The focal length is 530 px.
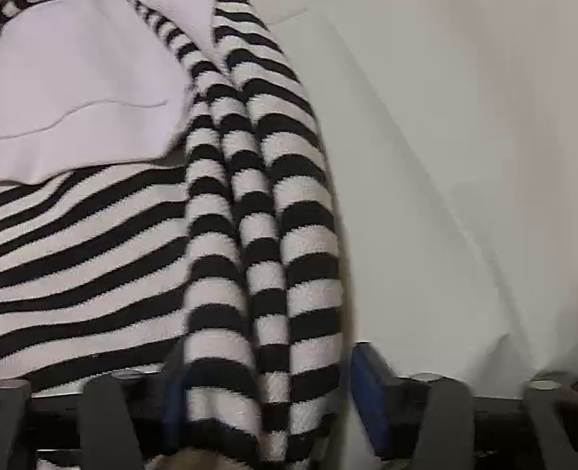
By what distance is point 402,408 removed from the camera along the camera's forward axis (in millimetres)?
89

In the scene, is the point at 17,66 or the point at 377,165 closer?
the point at 377,165

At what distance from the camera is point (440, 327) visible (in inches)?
6.87

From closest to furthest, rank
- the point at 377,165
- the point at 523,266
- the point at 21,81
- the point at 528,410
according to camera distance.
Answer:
the point at 528,410
the point at 523,266
the point at 377,165
the point at 21,81

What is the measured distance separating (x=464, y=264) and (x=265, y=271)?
0.231 feet

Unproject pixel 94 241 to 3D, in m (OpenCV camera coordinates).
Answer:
(-0.072, 0.002, 0.189)

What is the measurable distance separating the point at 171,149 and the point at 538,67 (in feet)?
0.521

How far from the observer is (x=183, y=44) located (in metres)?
0.217

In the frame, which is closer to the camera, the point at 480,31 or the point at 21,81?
the point at 480,31

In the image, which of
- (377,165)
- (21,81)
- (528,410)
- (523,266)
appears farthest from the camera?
(21,81)

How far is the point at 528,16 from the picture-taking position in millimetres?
219

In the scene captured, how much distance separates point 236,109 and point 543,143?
0.121m

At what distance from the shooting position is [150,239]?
186 millimetres

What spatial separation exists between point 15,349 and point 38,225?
53 mm

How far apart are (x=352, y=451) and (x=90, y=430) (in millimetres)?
100

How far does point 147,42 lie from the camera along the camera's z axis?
9.19 inches

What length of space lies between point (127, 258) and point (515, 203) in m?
0.142

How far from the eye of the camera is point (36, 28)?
26.0 cm

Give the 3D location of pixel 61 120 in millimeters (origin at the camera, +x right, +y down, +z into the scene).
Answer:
(-104, -52, 226)

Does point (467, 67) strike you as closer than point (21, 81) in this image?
Yes

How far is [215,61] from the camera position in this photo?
21.1cm

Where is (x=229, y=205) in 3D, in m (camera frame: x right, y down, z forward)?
(-0.020, -0.010, 0.179)

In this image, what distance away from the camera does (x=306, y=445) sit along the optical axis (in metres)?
0.138
